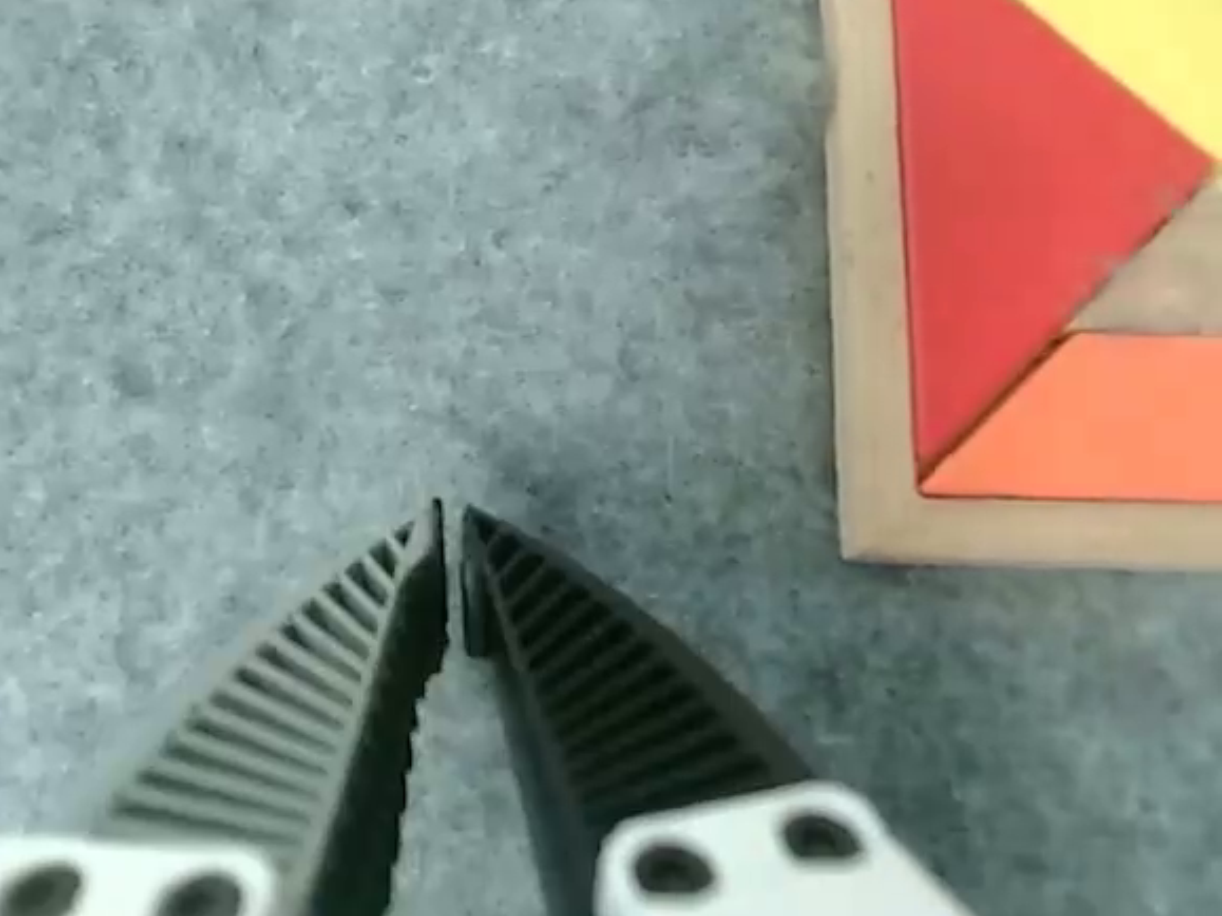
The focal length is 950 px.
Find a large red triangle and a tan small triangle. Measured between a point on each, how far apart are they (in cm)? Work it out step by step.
Large red triangle: at (1041, 172), depth ≈ 14.9 cm
Tan small triangle: at (1163, 292), depth ≈ 14.4 cm
Offset across the image ≈ 2.5 cm
Depth offset = 14.9 − 14.4 = 0.5 cm
Straight-line distance = √(offset across the image² + depth offset²) = √(2.5² + 0.5²) = 2.5 cm
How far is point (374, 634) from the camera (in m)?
0.107
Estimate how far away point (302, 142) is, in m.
0.167
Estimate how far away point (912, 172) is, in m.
0.150
